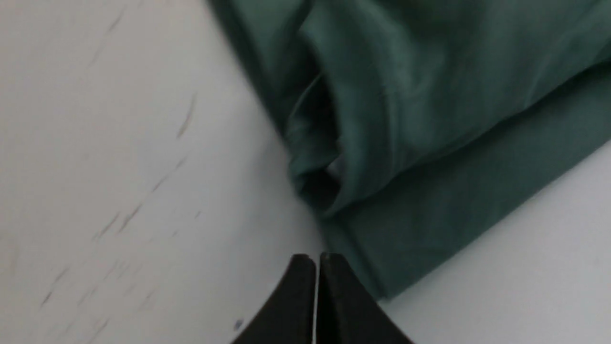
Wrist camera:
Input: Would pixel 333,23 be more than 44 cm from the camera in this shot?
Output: No
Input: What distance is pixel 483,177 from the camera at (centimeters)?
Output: I'd estimate 24.3 cm.
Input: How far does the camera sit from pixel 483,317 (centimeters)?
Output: It's about 24.9 cm away.
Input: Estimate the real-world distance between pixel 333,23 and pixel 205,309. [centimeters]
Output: About 17.0 cm apart.
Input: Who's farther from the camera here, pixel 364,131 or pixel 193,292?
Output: Pixel 193,292 lies farther out.
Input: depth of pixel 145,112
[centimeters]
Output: I'd say 25.2 cm.
